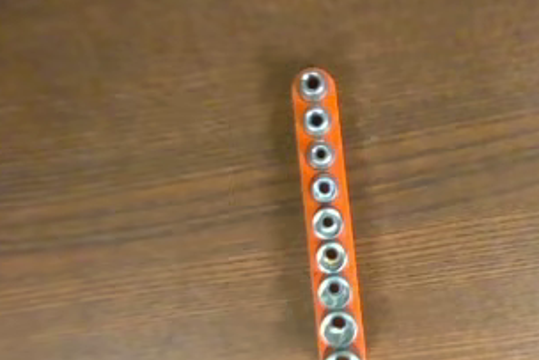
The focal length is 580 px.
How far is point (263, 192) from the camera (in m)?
0.23
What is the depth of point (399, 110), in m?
0.23
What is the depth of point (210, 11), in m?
0.22
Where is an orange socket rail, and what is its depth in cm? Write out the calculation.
Pixel: (335, 295)
Opposite edges: (307, 231), (351, 227)
Size in pixels = √((351 − 307)² + (231 − 227)²) = 44 px
Real size ≈ 1.7 cm
Distance from the camera = focal length × real size / size in pixels = 580 × 1.7 / 44 = 22.4 cm
